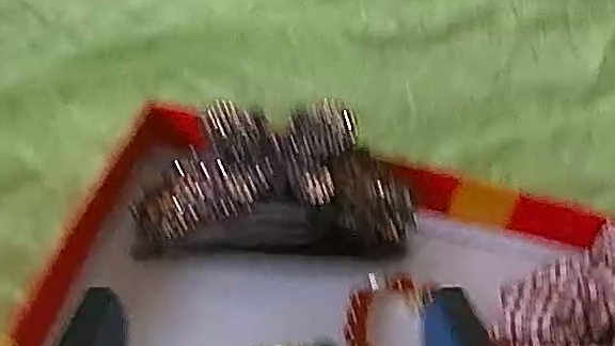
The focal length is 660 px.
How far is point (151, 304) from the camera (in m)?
0.216
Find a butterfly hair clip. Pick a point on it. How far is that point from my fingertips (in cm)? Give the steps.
Where the fingertips would meet: pixel (276, 303), depth ~ 13.1 cm
Butterfly hair clip: pixel (272, 193), depth ~ 20.4 cm
Forward = object depth - fingertip depth = 20.4 - 13.1 = 7.3 cm
Right of the fingertips ~ -0.1 cm
Down from the fingertips ~ -1.6 cm
Total distance = sqrt(forward**2 + right**2 + down**2) = sqrt(7.3**2 + (-0.1)**2 + (-1.6)**2) = 7.5 cm
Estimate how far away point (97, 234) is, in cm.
22.6
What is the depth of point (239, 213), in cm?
20.8
